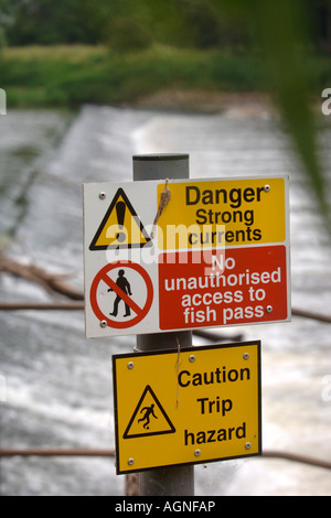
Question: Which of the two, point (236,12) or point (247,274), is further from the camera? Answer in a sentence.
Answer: Point (247,274) is the more distant one.

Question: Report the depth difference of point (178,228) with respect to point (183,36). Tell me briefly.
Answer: 0.95 m behind.

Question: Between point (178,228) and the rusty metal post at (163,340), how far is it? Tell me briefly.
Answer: About 0.18 m.

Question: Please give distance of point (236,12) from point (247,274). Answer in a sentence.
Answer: They're about 1.06 m apart.

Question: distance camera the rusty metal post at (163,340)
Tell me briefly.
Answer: Approximately 1.84 m.

